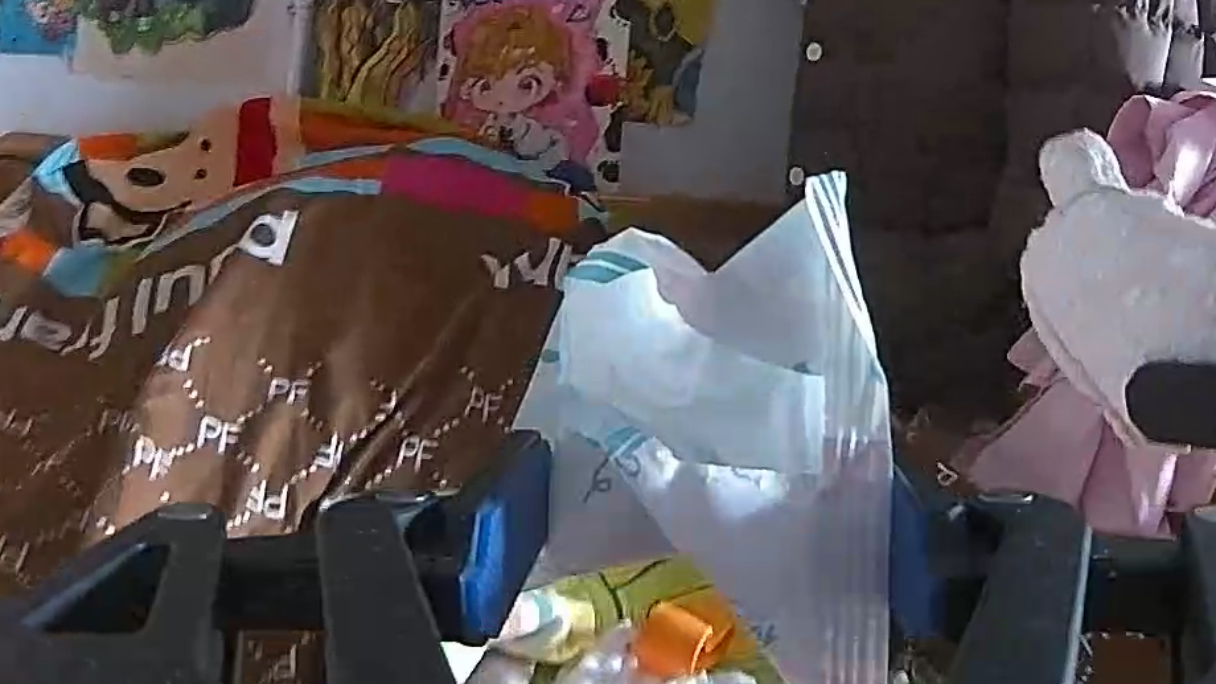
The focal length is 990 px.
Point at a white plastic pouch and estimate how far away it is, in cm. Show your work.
Position in the image: (710, 413)
Opposite edges: (553, 473), (889, 440)
Size in pixels = √((889 − 553)² + (473 − 440)²) = 338 px
Real size ≈ 4.8 cm
Distance from the camera = focal length × real size ÷ size in pixels = 990 × 4.8 ÷ 338 = 14.1 cm
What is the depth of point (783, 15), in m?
1.385
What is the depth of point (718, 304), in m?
0.141
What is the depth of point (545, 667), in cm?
62.6
